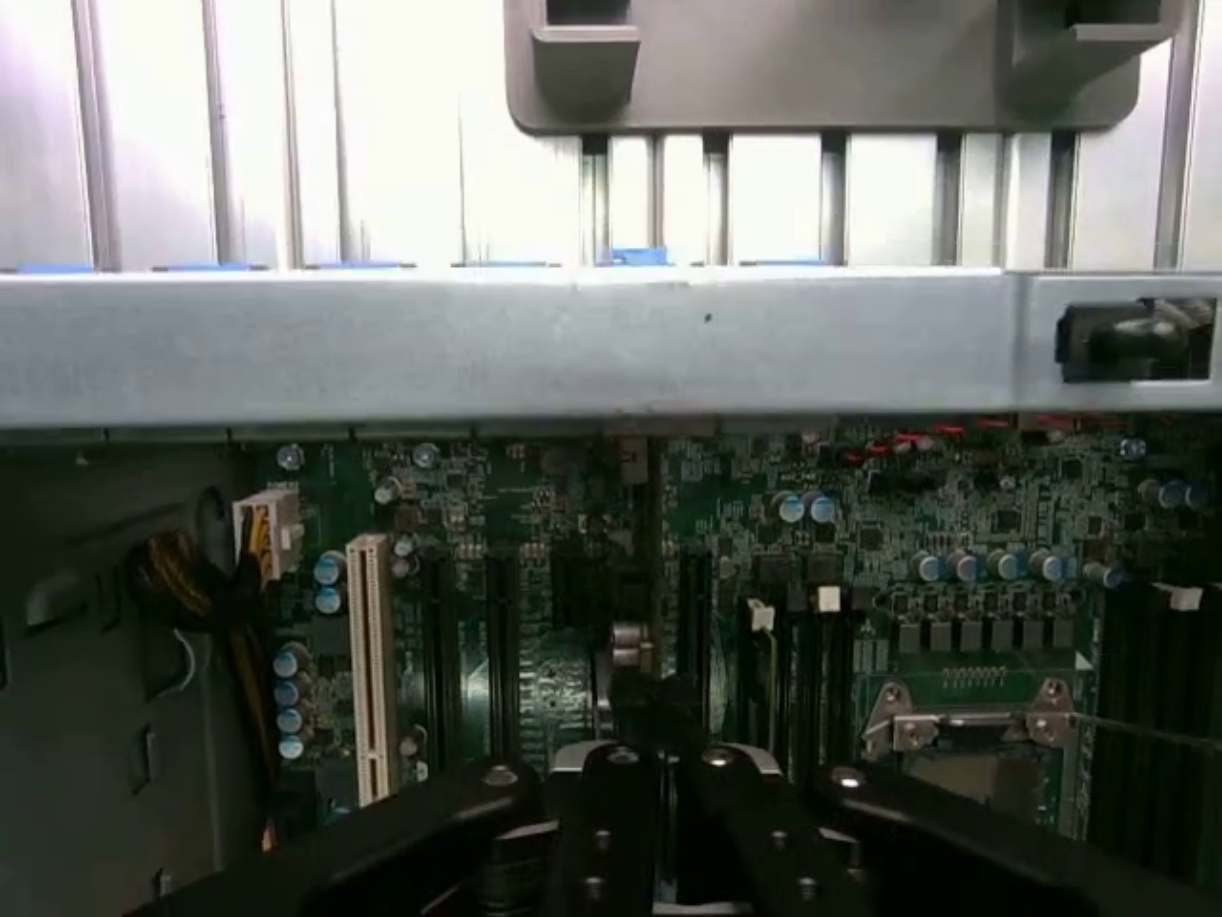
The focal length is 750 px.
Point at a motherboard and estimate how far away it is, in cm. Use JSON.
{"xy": [875, 591], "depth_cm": 24.5}
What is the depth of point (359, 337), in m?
0.083
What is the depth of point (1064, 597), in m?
0.248
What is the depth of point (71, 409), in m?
0.083
